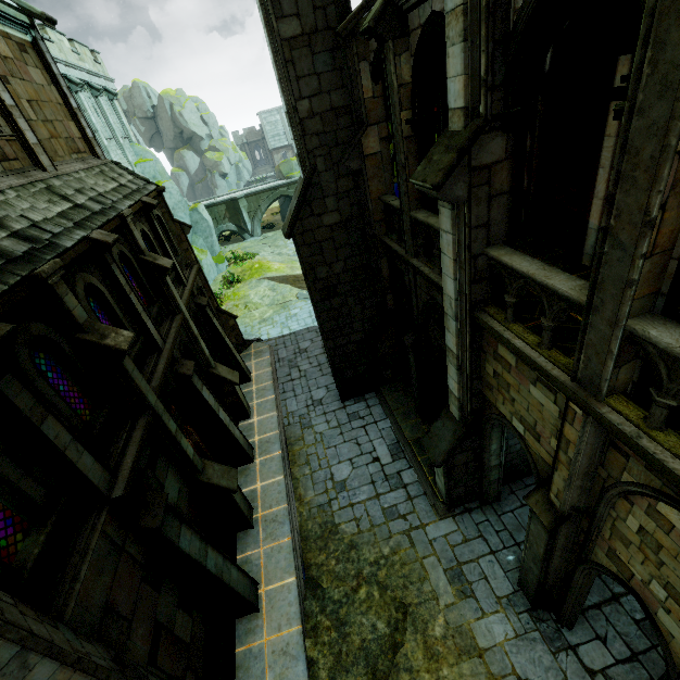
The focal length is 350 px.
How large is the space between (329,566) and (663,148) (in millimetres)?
11108

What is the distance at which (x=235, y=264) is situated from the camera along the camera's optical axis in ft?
98.7

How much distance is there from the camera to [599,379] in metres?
4.46

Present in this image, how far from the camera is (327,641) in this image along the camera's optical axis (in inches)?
333

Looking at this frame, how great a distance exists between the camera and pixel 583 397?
184 inches

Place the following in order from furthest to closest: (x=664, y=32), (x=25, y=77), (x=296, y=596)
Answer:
1. (x=25, y=77)
2. (x=296, y=596)
3. (x=664, y=32)

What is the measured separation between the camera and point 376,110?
31.9 feet

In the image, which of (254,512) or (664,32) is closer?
(664,32)

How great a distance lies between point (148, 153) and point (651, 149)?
3160cm

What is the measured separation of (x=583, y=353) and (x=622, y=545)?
3042mm

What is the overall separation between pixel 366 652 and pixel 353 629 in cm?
53

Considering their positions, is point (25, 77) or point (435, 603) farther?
point (25, 77)

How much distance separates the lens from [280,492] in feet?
39.0

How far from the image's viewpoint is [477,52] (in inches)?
185

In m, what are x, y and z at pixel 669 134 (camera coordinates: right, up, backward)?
(2.71, 1.69, -2.87)

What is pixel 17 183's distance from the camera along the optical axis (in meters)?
7.94

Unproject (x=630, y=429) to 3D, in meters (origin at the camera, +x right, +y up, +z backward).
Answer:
(3.45, -1.06, -4.16)

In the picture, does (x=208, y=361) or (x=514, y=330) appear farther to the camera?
(x=208, y=361)

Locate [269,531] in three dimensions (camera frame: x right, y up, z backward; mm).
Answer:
(-2189, -5976, -10841)

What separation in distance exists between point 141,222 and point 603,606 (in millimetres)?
17210

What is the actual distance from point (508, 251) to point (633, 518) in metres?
4.22

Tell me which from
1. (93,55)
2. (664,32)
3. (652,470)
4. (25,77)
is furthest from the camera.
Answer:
(93,55)

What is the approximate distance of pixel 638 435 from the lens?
4082mm
